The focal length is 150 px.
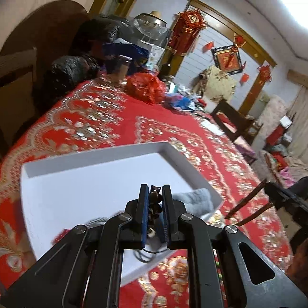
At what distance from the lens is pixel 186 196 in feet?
0.833

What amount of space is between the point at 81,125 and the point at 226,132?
0.893 m

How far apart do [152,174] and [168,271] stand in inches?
7.94

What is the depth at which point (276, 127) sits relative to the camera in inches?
101.30

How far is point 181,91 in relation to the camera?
1006mm

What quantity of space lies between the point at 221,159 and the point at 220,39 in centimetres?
299.1

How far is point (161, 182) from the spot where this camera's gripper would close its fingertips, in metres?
0.180

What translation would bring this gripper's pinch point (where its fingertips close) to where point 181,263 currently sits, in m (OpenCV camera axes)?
(0.045, 0.139, 0.050)

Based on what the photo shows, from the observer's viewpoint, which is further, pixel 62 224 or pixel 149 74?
pixel 149 74

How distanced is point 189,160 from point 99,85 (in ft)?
1.844

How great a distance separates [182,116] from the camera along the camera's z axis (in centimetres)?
72.8

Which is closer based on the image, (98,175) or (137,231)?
(137,231)

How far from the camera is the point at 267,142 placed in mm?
2765

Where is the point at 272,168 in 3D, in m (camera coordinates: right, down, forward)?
(2.226, 0.273, 2.055)

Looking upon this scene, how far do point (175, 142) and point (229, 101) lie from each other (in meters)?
3.101

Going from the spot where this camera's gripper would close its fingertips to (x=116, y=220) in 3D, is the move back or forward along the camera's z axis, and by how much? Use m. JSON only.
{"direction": "back", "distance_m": 0.058}

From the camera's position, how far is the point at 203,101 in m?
1.619

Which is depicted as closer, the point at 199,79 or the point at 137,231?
the point at 137,231

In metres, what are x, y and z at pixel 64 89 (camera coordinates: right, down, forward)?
(-0.484, -0.349, 0.627)

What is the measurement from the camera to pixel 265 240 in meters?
0.265

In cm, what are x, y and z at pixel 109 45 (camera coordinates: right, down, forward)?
(-25.4, -61.8, 63.4)

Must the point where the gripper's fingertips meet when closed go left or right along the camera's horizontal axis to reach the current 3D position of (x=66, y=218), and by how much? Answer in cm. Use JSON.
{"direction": "left", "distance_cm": 12.8}

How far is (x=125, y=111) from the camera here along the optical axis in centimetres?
51.4

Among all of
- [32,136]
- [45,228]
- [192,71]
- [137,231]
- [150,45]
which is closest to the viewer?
[137,231]

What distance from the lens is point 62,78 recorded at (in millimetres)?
583

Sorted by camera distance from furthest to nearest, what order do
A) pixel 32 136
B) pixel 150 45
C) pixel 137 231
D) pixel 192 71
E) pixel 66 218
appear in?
pixel 192 71 > pixel 150 45 > pixel 32 136 > pixel 66 218 > pixel 137 231

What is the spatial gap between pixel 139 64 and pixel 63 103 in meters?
0.580
